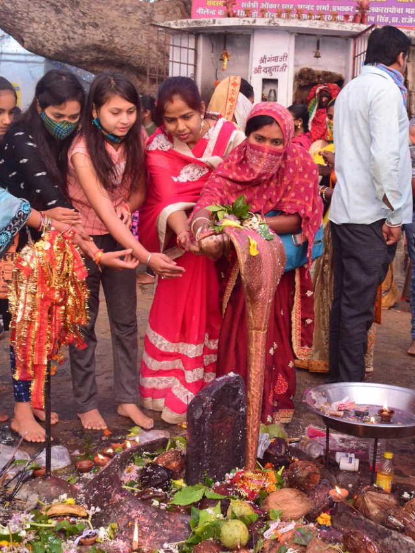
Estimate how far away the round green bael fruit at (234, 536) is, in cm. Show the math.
Edge pixels: (234, 519), (234, 549)
Actual size ~ 12.1 cm
Size in pixels = 549 - 519 = 30 px
Focal length ~ 720 px
Depth = focal length * actual size / size in pixels = 720 * 12.1 / 30 = 290.4 cm
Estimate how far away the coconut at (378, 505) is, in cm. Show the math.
Edge pixels: (360, 491), (389, 514)
Actual size ~ 16.2 cm
Size in pixels = sqrt((389 - 360)**2 + (514 - 491)**2) = 37 px
Depth = focal length * actual size / size in pixels = 720 * 16.2 / 37 = 315.2 cm
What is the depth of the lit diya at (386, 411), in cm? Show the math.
Edge pixels: (384, 400), (387, 422)
Actual size ~ 11.0 cm
Size in pixels = sqrt((387 - 384)**2 + (422 - 400)**2) = 22 px
Depth = focal length * actual size / size in pixels = 720 * 11.0 / 22 = 360.0 cm
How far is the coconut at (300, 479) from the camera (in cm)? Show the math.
Edge pixels: (285, 477), (320, 477)
Actual size ~ 16.2 cm
Size in pixels = 320 - 285 = 35 px
Depth = focal length * actual size / size in pixels = 720 * 16.2 / 35 = 333.3 cm
